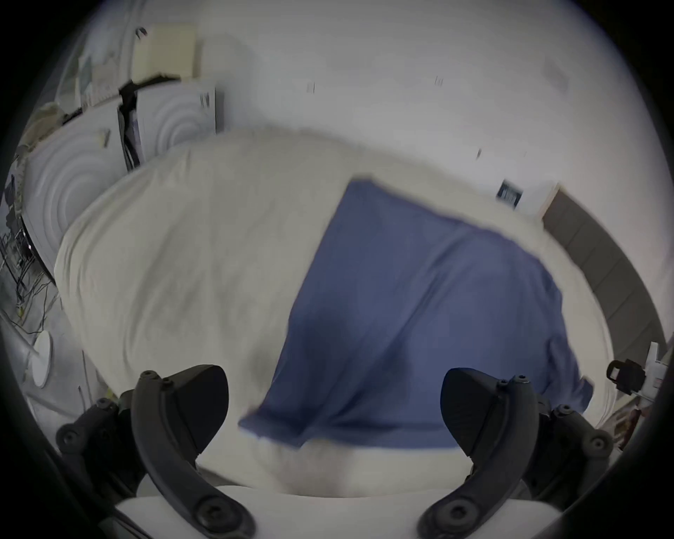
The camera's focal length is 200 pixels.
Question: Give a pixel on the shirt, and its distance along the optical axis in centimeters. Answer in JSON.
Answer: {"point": [418, 292], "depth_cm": 26.5}

